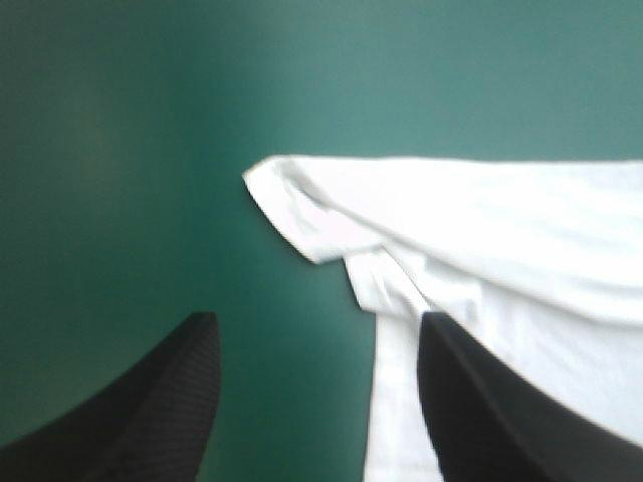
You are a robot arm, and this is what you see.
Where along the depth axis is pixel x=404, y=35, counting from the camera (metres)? 0.417
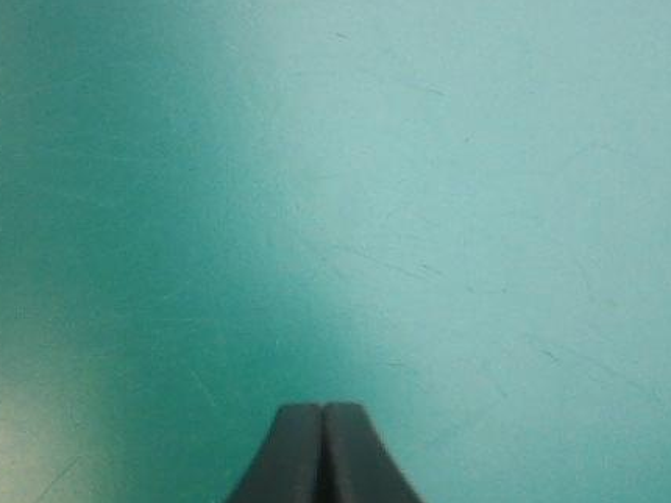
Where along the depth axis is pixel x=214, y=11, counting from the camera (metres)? 0.332
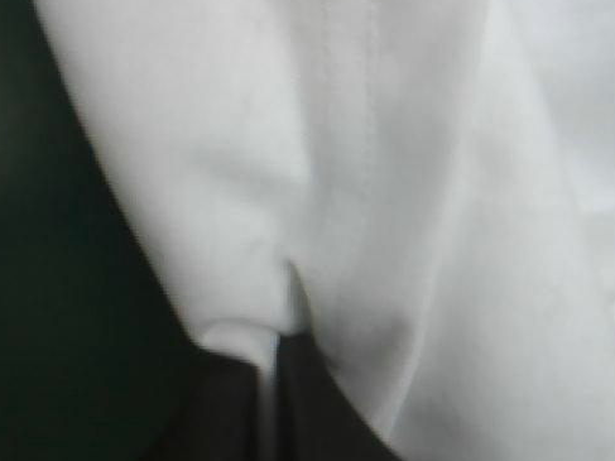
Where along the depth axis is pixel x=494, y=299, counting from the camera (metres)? 0.123
